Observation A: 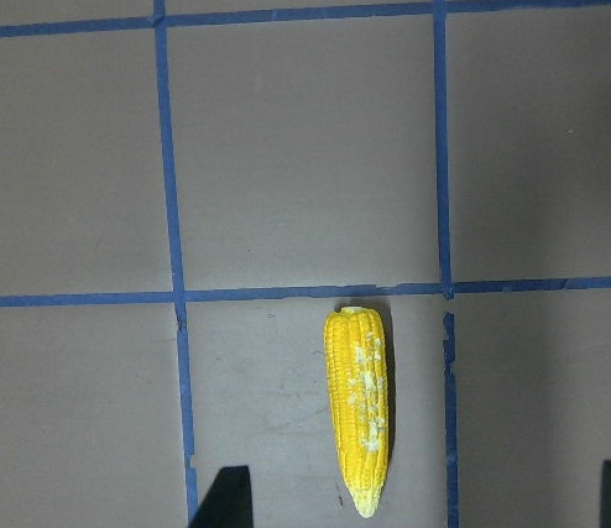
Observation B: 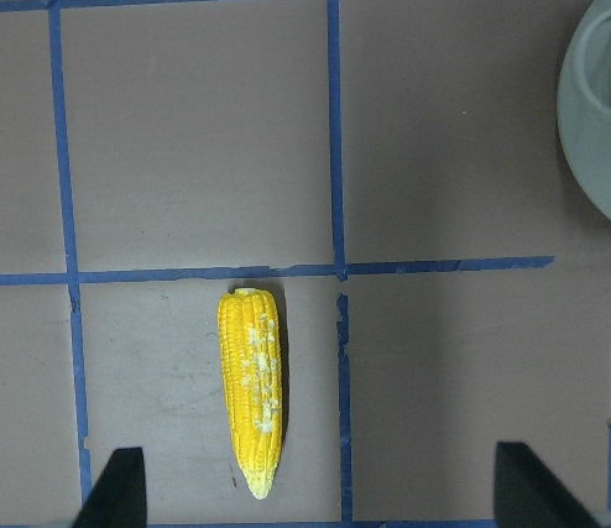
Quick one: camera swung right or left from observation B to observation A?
Left
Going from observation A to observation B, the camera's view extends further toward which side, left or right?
Right
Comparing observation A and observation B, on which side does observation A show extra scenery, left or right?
Left
